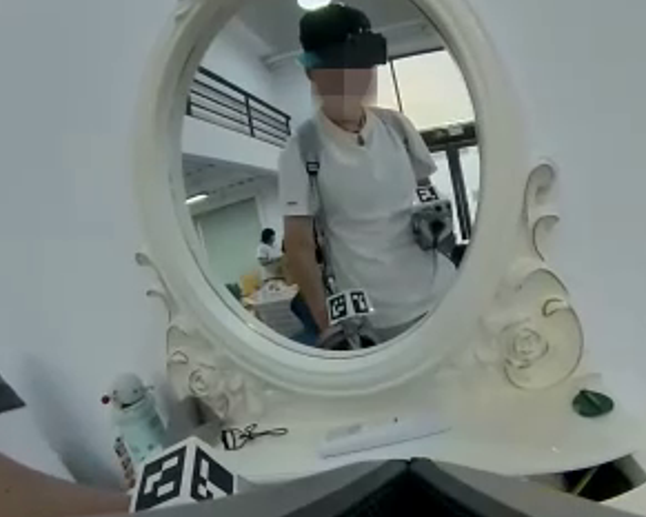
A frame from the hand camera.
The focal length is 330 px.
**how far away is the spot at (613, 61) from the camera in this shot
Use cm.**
30.1 centimetres

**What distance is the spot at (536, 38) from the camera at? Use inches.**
13.0 inches

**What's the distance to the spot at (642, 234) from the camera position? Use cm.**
32.5 centimetres

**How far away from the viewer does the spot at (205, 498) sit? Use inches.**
8.8 inches

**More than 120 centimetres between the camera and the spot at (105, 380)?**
no

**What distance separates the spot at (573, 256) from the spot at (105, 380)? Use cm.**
87.9 centimetres

